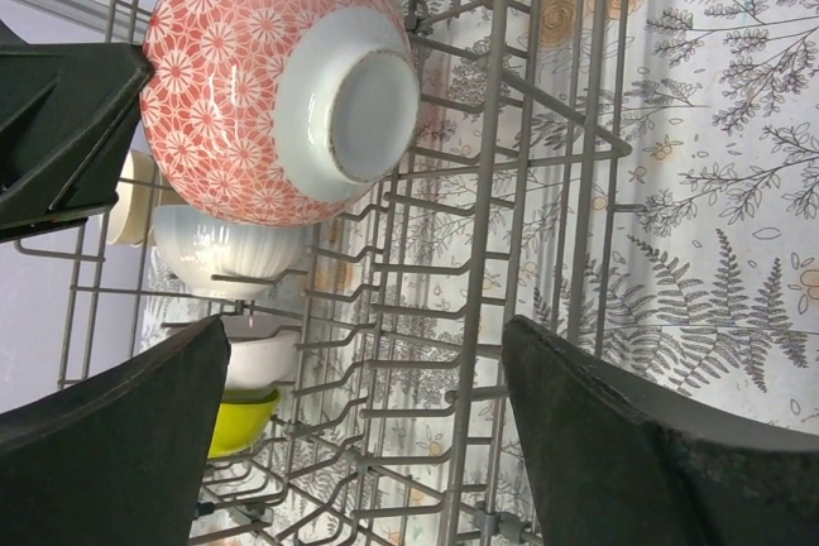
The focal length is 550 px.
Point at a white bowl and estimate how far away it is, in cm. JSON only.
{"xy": [206, 245], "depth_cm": 38.3}
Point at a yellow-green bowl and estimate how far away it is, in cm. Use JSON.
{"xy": [244, 416], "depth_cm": 40.0}
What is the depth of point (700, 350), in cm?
26.9
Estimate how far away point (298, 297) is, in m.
0.511
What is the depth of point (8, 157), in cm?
20.0
